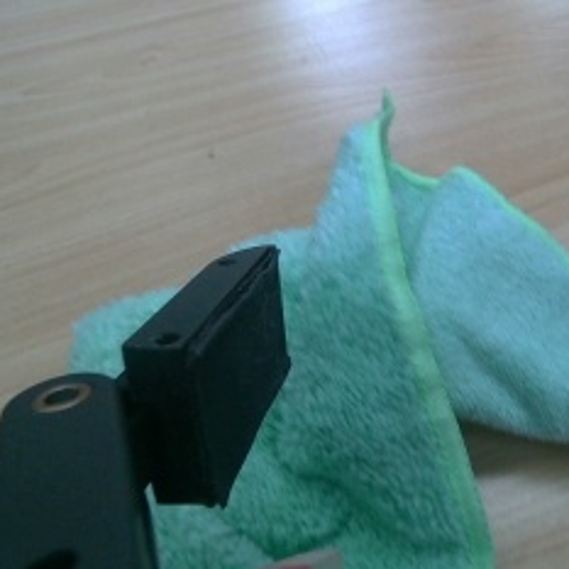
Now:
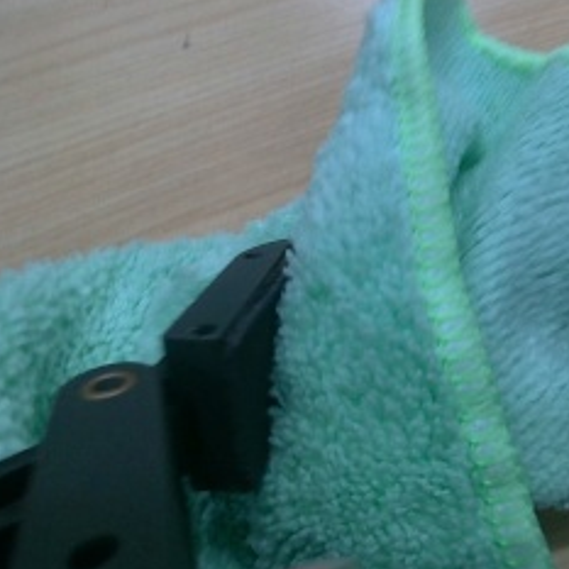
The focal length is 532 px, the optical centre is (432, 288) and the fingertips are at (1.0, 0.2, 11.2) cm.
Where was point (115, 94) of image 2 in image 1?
[161, 189]
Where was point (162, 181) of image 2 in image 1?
[198, 247]
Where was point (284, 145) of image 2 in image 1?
[282, 223]
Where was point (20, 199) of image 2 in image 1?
[96, 260]
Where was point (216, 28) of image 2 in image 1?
[232, 144]
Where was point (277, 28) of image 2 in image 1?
[275, 144]
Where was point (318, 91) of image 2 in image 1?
[306, 186]
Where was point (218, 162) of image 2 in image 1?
[237, 234]
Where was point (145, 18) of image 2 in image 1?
[180, 136]
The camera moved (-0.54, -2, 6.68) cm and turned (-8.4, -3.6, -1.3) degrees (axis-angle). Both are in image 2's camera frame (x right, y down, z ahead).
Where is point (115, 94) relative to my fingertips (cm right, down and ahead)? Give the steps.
Same point in image 1: (161, 189)
Lens distortion: small
With the camera's turn undone = (161, 189) rotated by (8.4, 3.6, 1.3) degrees = (195, 104)
Shift in x = 195 - 115 = 80 px
Pixels from centre = 195 - 432 = -237 px
Depth = (focal length · move right - pixels from centre · move ahead) / shift = (532 · (-0.54) - (-237) · 6.68) / 80 = (-287.28 - (-1583.16)) / 80 = 1295.88 / 80 = 16.2 cm
Right of the camera ≈ -9.8 cm
Down from the camera ≈ -6.0 cm
From the fingertips = (right, down, depth) - fingertips = (-9.8, -6.0, 16.2) - (1.0, 0.2, 11.2) = (-10.8, -6.2, 5.0) cm
Between the fingers? no
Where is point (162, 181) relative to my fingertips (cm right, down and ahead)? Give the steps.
Same point in image 1: (198, 247)
Lens distortion: small
With the camera's turn undone = (198, 247) rotated by (8.4, 3.6, 1.3) degrees = (234, 164)
Shift in x = 234 - 162 = 72 px
Pixels from centre = 234 - 432 = -198 px
Depth = (focal length · move right - pixels from centre · move ahead) / shift = (532 · (-0.54) - (-198) · 6.68) / 72 = (-287.28 - (-1322.64)) / 72 = 1035.36 / 72 = 14.4 cm
Right of the camera = (x - centre x) · depth / focal length = (162 - 432) · 14.4 / 532 = -7.3 cm
Down from the camera = (y - centre y) · depth / focal length = (181 - 288) · 14.4 / 532 = -2.9 cm
From the fingertips = (right, down, depth) - fingertips = (-7.3, -2.9, 14.4) - (1.0, 0.2, 11.2) = (-8.3, -3.1, 3.2) cm
Between the fingers? no
